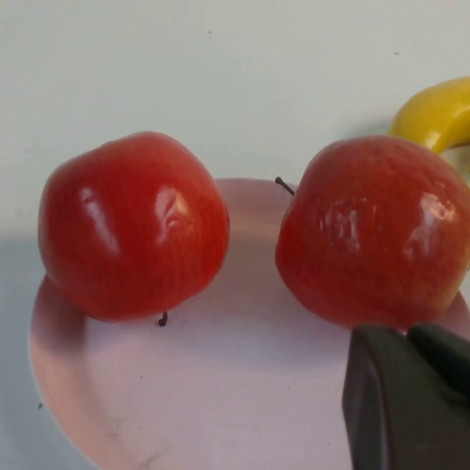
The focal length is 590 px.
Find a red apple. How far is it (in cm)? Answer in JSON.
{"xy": [381, 229], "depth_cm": 19.6}
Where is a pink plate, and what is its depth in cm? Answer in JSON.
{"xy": [233, 387], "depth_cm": 24.6}
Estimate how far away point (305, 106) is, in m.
0.402
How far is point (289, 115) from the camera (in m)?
0.394
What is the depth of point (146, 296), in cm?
21.7
